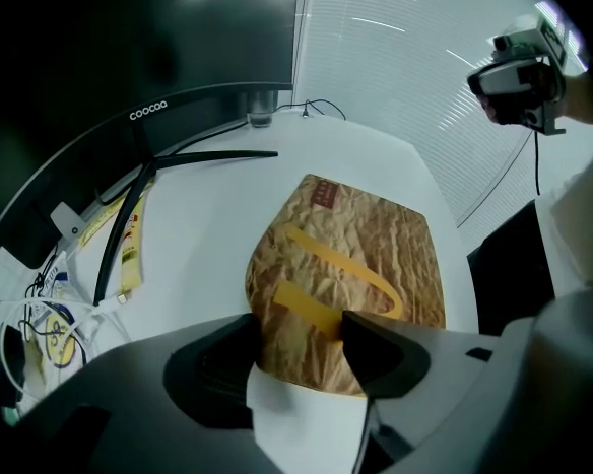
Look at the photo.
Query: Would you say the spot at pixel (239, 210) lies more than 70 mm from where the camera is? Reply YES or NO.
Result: YES
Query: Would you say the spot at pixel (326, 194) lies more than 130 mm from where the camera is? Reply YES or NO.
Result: YES
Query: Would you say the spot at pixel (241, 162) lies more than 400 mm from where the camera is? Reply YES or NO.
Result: NO
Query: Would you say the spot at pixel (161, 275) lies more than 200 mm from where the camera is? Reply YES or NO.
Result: NO
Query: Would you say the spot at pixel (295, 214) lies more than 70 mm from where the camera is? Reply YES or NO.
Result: YES
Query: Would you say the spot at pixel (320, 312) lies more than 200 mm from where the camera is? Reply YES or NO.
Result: NO
